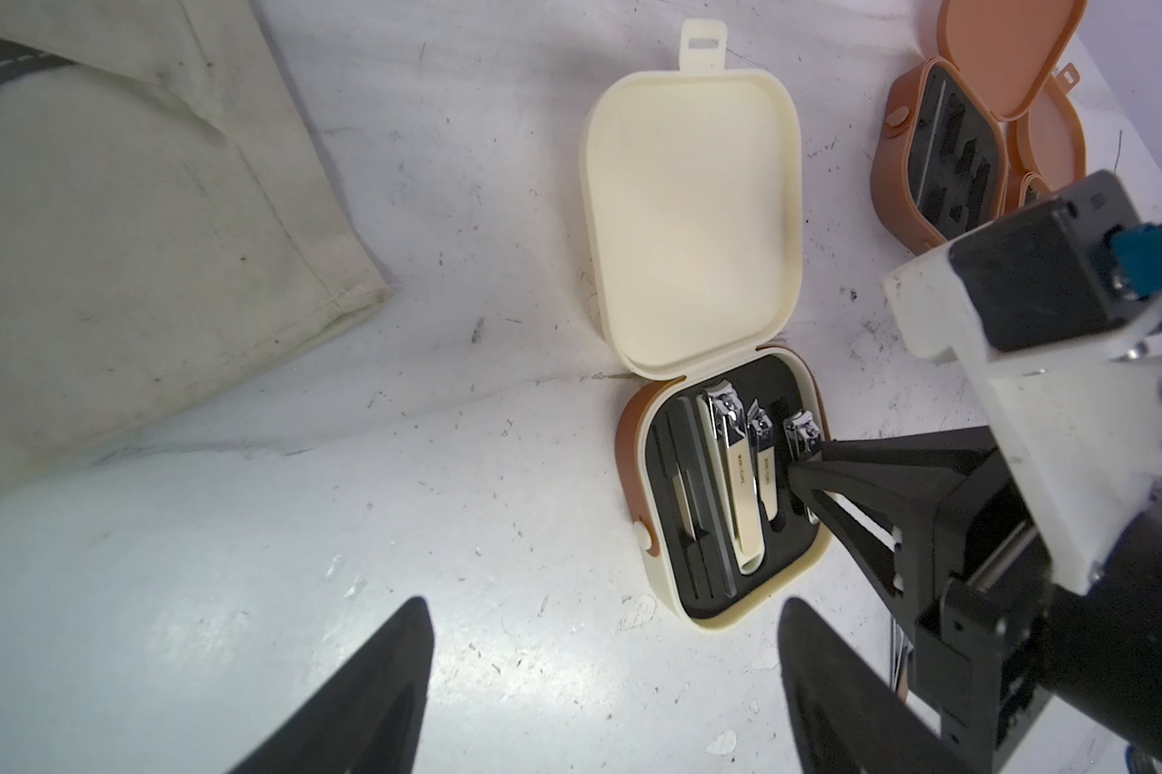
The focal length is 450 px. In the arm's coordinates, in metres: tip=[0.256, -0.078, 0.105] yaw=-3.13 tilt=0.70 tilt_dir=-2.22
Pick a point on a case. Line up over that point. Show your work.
Case: at (690, 136)
Where the gripper would land: (508, 522)
Offset right in the image ~ 0.063 m
Offset up in the image ~ 0.142 m
Image right, in the arm's axes = (cos(yaw), sin(yaw)) = (cos(-3.13), sin(-3.13)) = (-1.000, -0.012)
Image up, in the arm's axes = (-sin(yaw), cos(yaw)) = (0.012, -1.000)
Move = offset right * image right + offset up * image up = 0.063 * (-1.000, -0.012) + 0.142 * (0.012, -1.000) = (-0.061, -0.143) m
New position = tip + move = (0.256, -0.078) + (-0.061, -0.143) = (0.195, -0.221) m
Distance to move = sqrt((-0.061)**2 + (-0.143)**2) = 0.155 m
Lined up already (within 0.02 m)? 0.155 >= 0.02, so no
